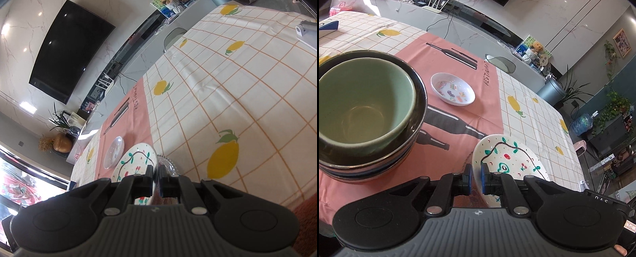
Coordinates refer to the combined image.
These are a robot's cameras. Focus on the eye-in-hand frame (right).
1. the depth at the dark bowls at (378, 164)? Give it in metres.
0.074 metres
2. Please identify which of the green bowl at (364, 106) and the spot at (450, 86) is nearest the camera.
the green bowl at (364, 106)
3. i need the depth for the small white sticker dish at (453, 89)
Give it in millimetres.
293 millimetres
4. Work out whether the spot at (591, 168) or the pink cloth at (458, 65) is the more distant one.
the spot at (591, 168)
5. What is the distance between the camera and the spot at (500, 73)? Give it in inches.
20.2 inches
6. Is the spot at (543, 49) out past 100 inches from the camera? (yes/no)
no
